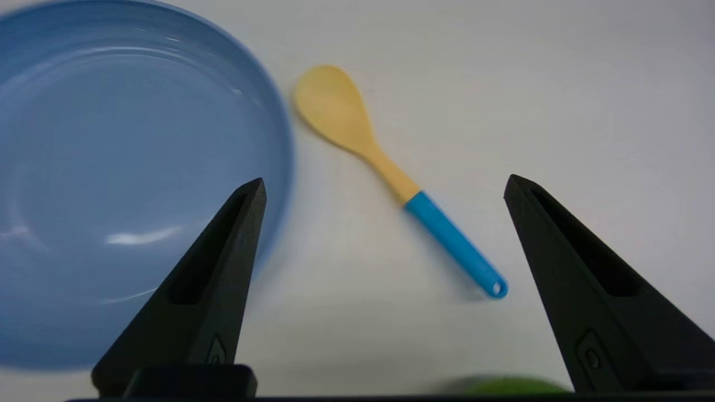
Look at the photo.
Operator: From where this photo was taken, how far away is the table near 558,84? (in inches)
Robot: From the viewpoint of this photo, the table near 558,84 is 10.9 inches away.
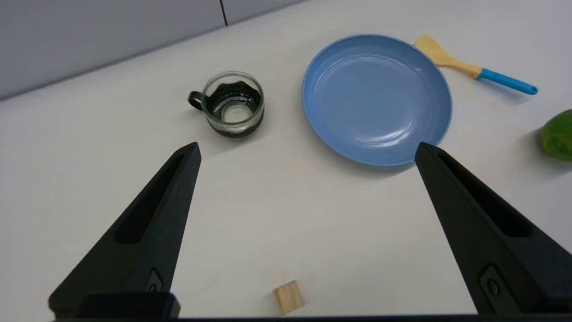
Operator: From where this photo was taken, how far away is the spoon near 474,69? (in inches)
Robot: From the viewpoint of this photo, the spoon near 474,69 is 16.5 inches away.
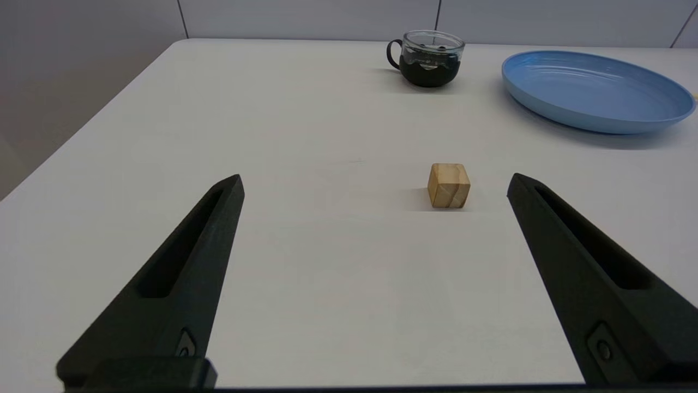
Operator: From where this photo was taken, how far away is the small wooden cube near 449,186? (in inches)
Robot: From the viewpoint of this photo, the small wooden cube near 449,186 is 10.3 inches away.
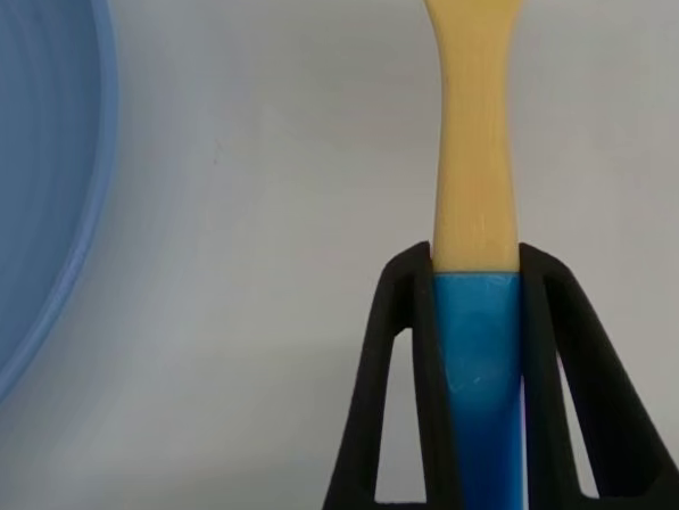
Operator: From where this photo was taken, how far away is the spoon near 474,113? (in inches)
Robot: From the viewpoint of this photo, the spoon near 474,113 is 4.7 inches away.
